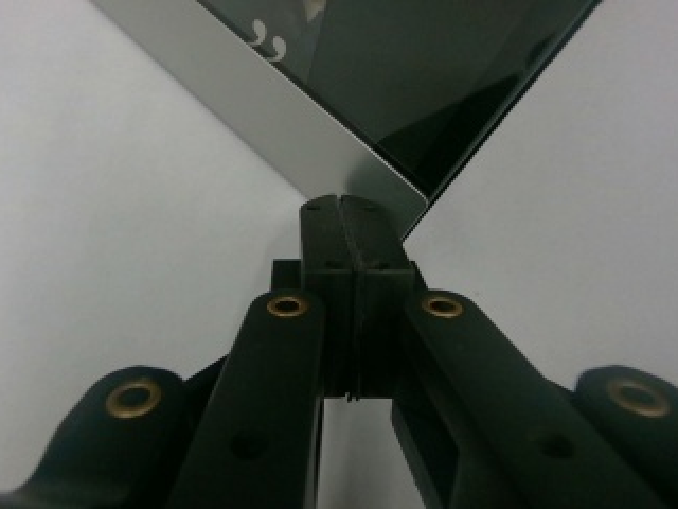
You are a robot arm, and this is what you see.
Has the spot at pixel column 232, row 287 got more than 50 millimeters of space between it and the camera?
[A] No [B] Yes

[B]

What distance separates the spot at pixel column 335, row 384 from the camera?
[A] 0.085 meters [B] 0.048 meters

[A]

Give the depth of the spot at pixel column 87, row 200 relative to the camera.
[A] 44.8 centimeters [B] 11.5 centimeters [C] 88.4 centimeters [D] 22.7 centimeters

[B]

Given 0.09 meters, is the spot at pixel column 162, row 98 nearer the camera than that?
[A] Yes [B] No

[B]

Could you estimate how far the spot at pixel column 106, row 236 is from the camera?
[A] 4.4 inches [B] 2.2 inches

[A]

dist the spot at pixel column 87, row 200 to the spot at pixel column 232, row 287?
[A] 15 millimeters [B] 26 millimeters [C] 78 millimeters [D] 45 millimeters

[D]

